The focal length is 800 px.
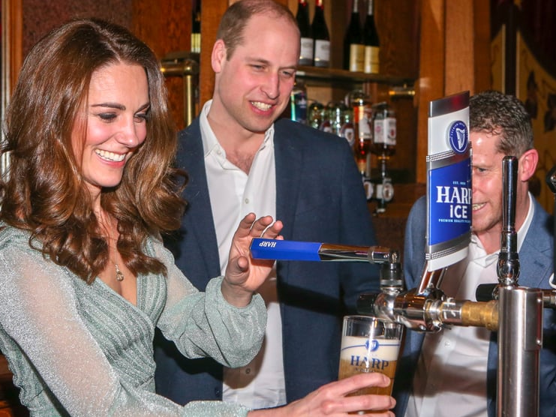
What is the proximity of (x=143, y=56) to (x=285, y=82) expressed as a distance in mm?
918

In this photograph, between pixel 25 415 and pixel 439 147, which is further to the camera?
pixel 25 415

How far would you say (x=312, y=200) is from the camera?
2.56 meters

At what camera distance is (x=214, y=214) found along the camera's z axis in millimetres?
2527

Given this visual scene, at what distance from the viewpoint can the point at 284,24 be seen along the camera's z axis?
2574mm

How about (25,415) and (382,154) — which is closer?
(25,415)

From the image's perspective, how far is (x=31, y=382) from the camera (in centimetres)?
156

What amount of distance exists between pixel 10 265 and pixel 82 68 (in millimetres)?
432

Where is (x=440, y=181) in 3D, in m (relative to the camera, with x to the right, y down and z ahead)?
(0.20, -0.03, 1.00)

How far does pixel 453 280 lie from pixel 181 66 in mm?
1410

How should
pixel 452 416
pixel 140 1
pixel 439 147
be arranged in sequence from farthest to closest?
pixel 140 1, pixel 452 416, pixel 439 147

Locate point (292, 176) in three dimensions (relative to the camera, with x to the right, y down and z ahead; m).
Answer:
(0.05, -0.10, 2.57)

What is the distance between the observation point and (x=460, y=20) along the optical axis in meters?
3.43

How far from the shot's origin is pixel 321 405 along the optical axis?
109 cm

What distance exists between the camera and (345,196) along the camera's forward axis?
262 centimetres

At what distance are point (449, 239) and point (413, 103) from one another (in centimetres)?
269

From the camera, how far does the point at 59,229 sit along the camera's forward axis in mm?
1565

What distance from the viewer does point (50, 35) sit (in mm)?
1658

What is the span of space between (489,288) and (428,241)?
9.9 inches

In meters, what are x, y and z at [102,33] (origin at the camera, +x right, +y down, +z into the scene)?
(-0.37, -0.37, 1.68)

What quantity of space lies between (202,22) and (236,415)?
1993 millimetres

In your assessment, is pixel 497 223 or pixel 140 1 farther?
pixel 140 1

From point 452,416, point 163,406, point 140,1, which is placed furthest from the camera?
point 140,1
